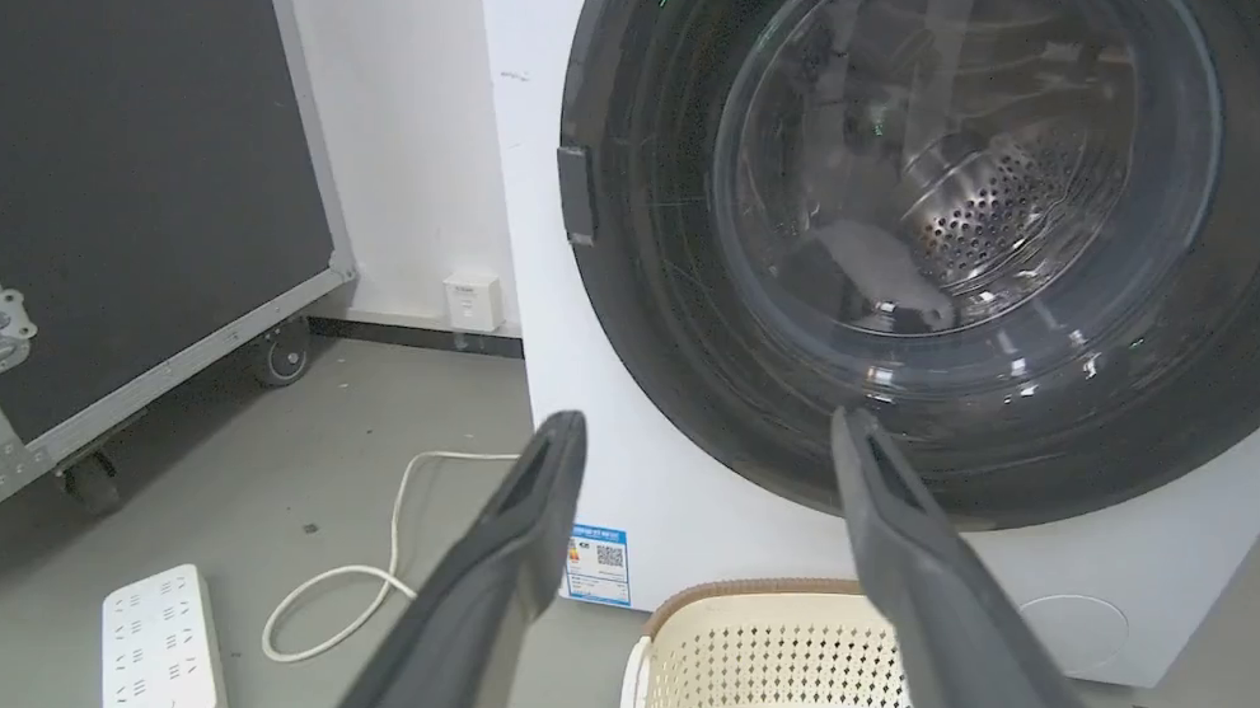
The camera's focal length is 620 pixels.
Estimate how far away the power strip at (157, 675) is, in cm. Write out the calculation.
Physical span ≈ 11.4 cm
Edge pixels: (103, 684), (218, 665)
Span in pixels = √((218 − 103)² + (684 − 665)²) = 117 px
Distance = focal length × physical span / span in pixels = 620 × 11.4 / 117 = 60.4 cm
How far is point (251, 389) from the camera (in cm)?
107.3
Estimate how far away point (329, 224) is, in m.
1.106
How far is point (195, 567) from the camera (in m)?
0.707
